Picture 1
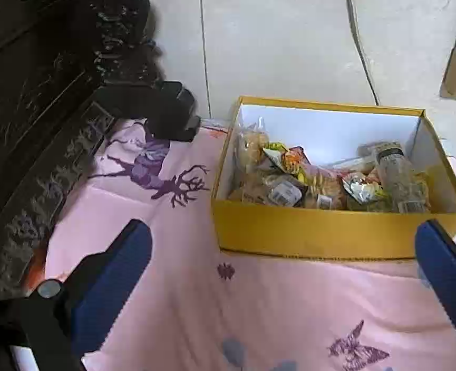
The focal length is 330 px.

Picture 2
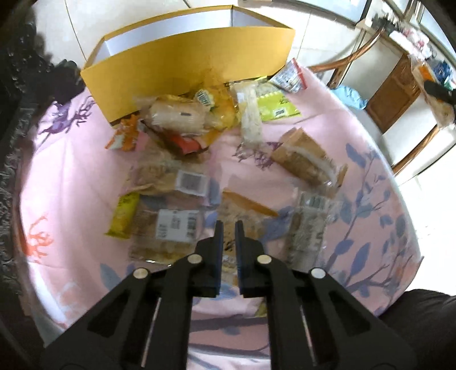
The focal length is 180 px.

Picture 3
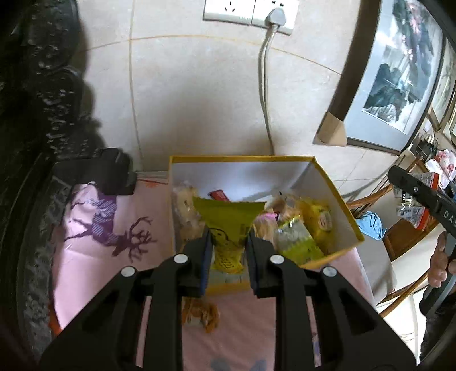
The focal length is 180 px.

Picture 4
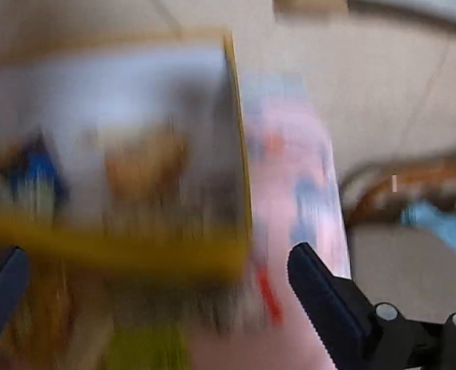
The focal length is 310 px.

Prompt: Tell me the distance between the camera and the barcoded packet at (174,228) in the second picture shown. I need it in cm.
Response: 16 centimetres

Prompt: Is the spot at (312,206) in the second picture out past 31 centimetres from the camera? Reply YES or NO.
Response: NO

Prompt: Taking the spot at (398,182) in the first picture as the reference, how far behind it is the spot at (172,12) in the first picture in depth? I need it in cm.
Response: 13 centimetres

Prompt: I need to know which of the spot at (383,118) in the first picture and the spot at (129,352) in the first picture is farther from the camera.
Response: the spot at (383,118) in the first picture

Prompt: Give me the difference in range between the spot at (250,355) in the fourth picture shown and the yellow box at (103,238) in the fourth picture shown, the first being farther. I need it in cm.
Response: 6 centimetres

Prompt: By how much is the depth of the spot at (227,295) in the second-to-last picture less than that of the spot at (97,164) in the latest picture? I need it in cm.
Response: 9 centimetres

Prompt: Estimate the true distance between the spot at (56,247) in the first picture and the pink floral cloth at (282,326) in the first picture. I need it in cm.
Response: 35 centimetres

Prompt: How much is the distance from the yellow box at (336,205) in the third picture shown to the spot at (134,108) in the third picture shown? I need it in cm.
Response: 47 centimetres

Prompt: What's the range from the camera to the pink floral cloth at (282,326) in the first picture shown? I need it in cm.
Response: 38 centimetres

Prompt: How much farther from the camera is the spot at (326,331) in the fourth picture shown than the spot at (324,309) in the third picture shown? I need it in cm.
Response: 4 centimetres

